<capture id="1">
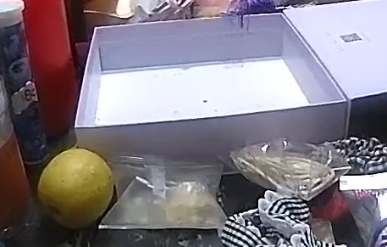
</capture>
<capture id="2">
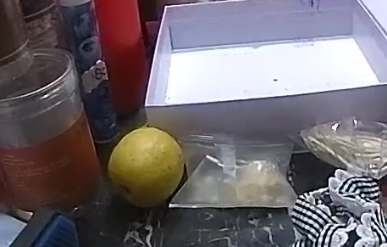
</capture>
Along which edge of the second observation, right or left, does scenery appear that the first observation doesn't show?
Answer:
left
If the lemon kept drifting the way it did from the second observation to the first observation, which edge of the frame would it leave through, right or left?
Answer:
left
